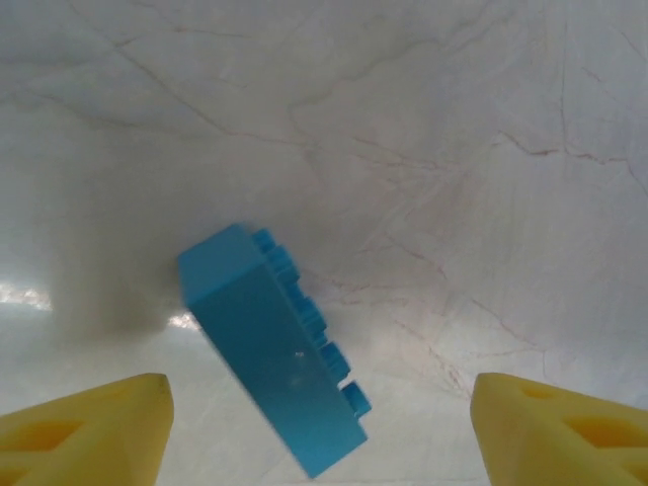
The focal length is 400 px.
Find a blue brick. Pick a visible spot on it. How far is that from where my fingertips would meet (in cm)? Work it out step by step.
Where the fingertips would meet: at (321, 394), depth: about 9.3 cm
Blue brick: at (241, 293), depth: about 8.3 cm
Forward = object depth - fingertip depth = 8.3 - 9.3 = -1.0 cm
Right of the fingertips: about -1.7 cm
Down from the fingertips: about -2.5 cm
Distance = sqrt(forward^2 + right^2 + down^2) = sqrt((-1.0)^2 + (-1.7)^2 + (-2.5)^2) = 3.2 cm
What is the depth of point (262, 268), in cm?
8.4
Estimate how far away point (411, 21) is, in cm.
11.1
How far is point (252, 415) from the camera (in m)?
0.130
